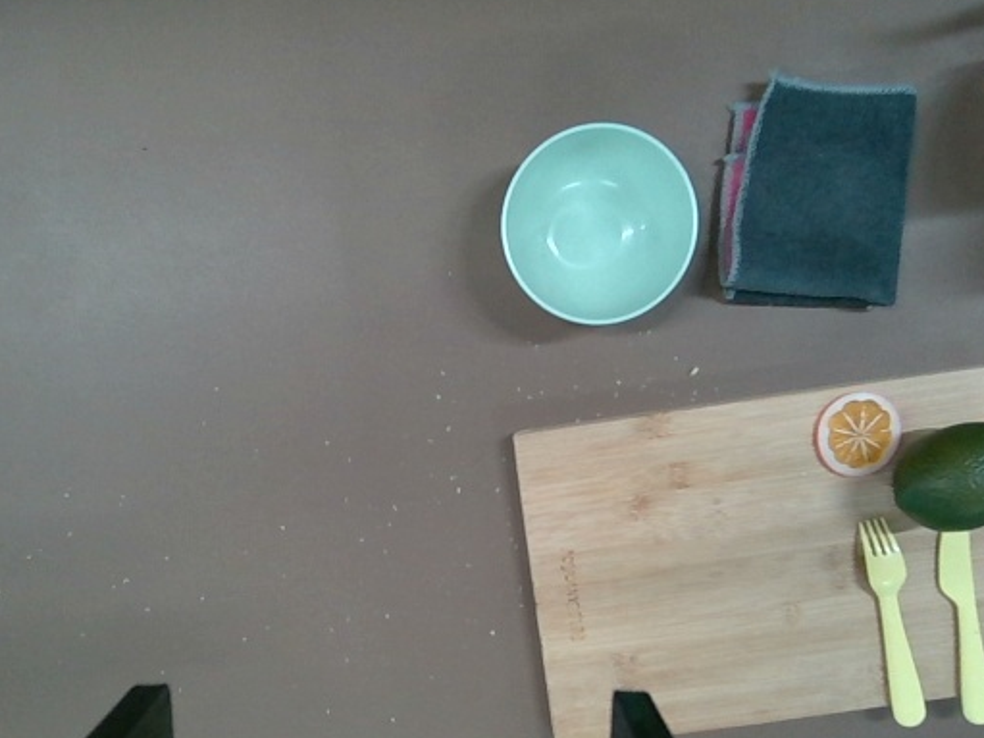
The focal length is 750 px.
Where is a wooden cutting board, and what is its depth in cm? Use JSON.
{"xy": [698, 563], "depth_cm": 52.5}
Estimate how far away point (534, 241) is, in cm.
49.0
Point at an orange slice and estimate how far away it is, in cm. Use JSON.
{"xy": [859, 424], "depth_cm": 50.3}
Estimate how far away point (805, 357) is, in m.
0.51
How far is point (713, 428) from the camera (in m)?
0.51
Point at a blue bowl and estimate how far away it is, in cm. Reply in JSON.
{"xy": [599, 207], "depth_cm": 48.8}
